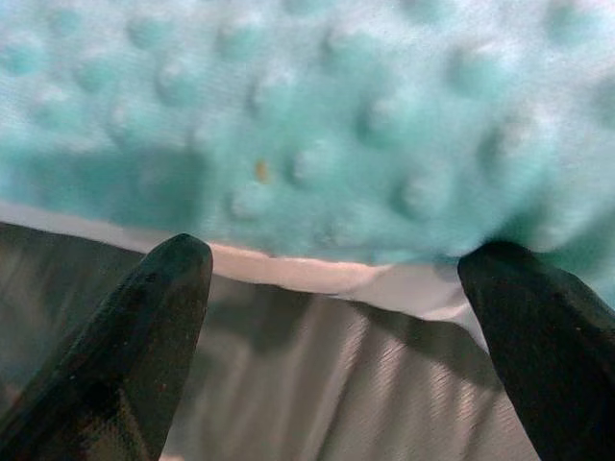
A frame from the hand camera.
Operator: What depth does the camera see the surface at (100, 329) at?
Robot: Close to 63 millimetres.
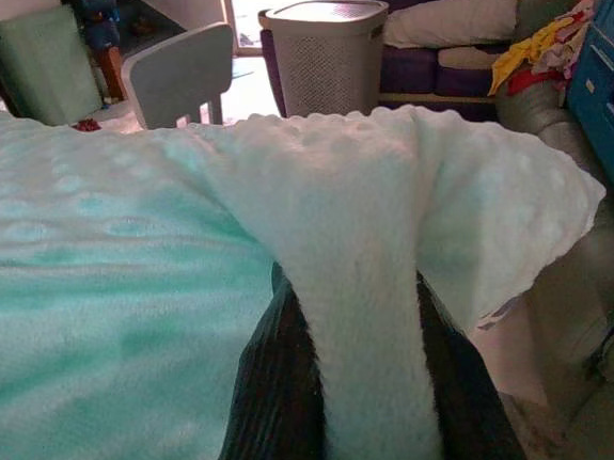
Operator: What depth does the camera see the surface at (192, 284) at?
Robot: Close to 106 millimetres.
